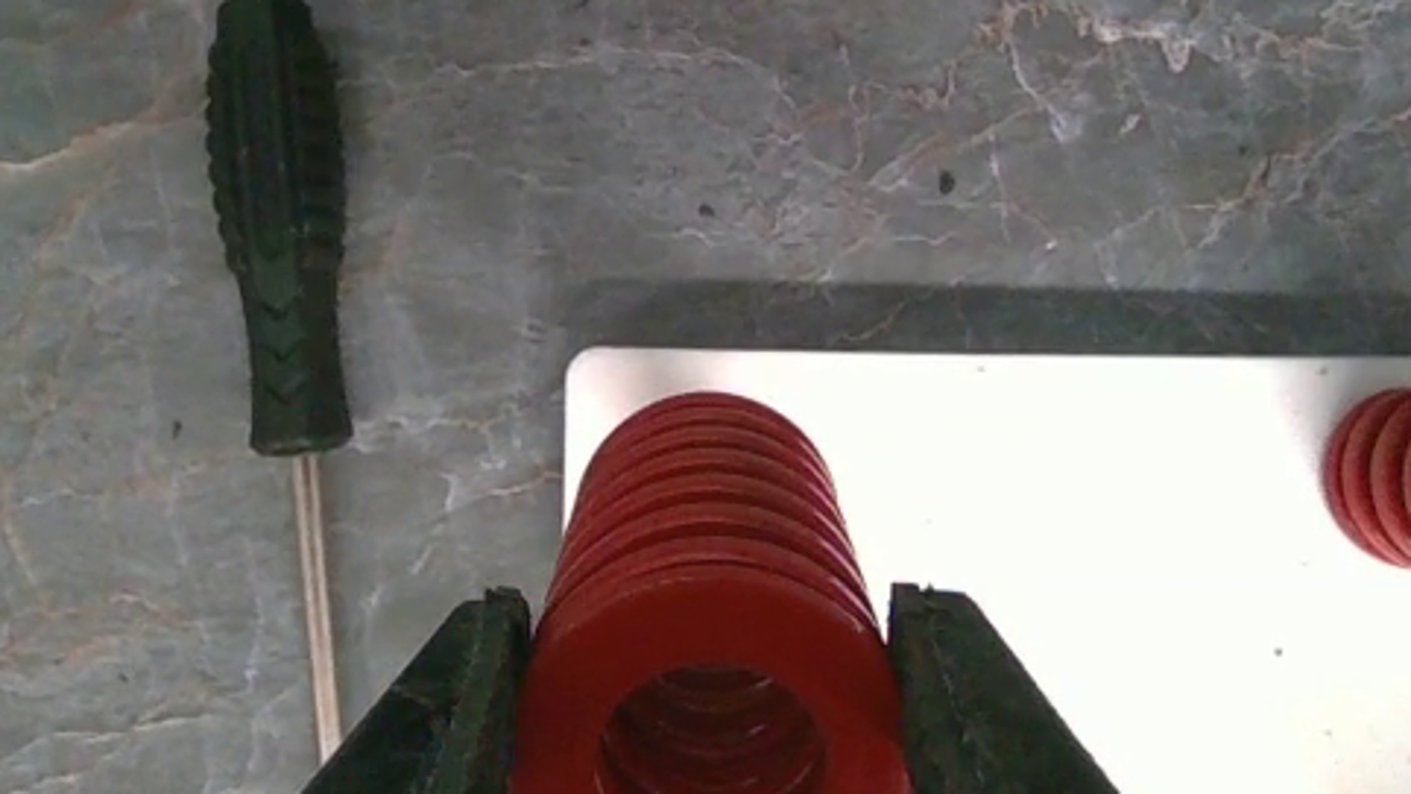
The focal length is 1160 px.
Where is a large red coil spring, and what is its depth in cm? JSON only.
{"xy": [712, 786], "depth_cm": 9.6}
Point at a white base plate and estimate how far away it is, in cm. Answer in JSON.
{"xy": [1304, 707], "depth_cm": 19.2}
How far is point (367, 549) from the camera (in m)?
0.190
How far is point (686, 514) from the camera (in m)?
0.098
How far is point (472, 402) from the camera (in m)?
0.193
